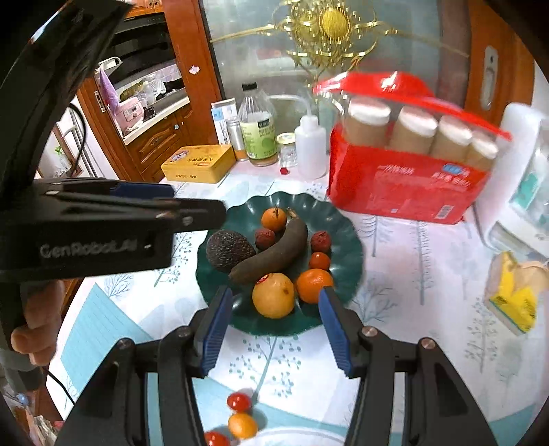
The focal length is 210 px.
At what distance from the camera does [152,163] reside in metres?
1.13

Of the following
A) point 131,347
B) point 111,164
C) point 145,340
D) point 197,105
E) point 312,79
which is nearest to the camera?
point 131,347

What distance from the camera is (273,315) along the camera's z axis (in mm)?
226

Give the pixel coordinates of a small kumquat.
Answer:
(243, 425)

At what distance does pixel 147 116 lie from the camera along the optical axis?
3.270 ft

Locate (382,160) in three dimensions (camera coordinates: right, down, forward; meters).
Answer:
(0.138, -0.098, 0.232)

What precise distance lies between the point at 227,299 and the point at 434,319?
278mm

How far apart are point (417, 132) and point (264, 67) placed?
0.38m

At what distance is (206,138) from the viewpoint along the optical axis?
0.58 metres

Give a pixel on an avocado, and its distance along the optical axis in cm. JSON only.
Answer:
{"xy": [228, 250], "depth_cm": 26.2}

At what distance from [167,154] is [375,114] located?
140.8 cm

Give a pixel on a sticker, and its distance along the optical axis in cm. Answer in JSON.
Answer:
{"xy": [262, 279], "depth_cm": 23.7}

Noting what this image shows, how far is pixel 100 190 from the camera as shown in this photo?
0.10 meters

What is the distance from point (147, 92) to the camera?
0.97 meters

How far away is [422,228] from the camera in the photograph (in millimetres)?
305

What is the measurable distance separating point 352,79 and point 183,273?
1.214 ft

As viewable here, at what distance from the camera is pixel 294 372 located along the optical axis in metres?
0.21

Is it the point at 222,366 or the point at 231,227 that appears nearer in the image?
the point at 222,366

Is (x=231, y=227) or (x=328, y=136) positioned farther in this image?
(x=328, y=136)

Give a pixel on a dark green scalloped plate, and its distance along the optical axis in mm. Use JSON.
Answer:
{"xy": [350, 247], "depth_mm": 281}

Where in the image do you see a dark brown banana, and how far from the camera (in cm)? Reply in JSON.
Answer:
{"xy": [275, 254], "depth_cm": 26.1}

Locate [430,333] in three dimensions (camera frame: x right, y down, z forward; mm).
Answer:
(208, 131, 201)
